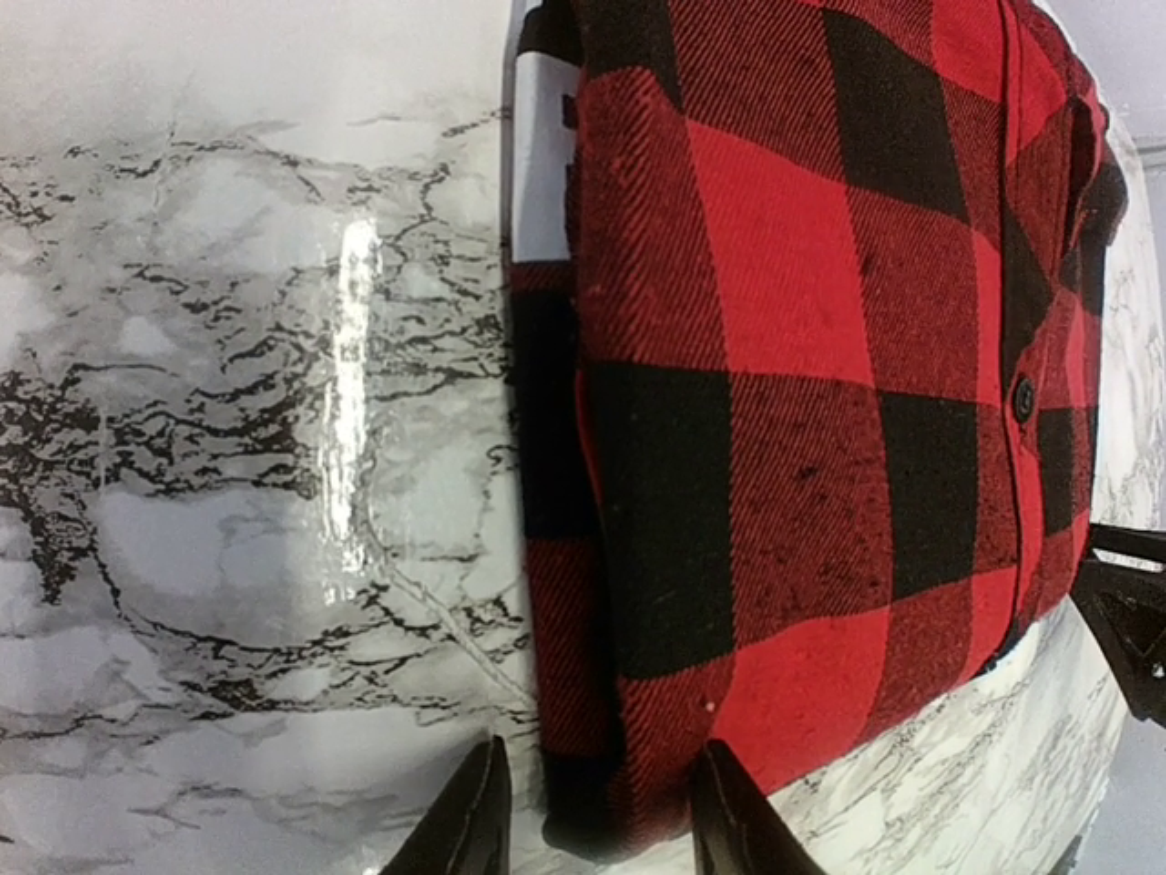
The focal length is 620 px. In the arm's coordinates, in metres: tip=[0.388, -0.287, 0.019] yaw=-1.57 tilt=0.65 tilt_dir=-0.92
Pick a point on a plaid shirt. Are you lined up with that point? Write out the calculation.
Plaid shirt: pixel (802, 365)
Where the gripper would land if lowered vertically: (600, 769)
Offset right in the image ≈ 0.030 m
Offset up in the image ≈ 0.066 m
Image right, in the arm's axes = (cos(yaw), sin(yaw)) = (cos(-1.57), sin(-1.57)) = (0.001, -1.000)
Image up, in the arm's axes = (-sin(yaw), cos(yaw)) = (1.000, 0.001)
Move = offset right × image right + offset up × image up = 0.030 × (0.001, -1.000) + 0.066 × (1.000, 0.001) = (0.066, -0.030) m
New position = tip + move = (0.388, -0.287) + (0.066, -0.030) = (0.454, -0.317) m
Distance to move = √(0.066² + (-0.030)²) = 0.072 m
Lined up (within 0.02 m)? 0.072 ≥ 0.02, so no
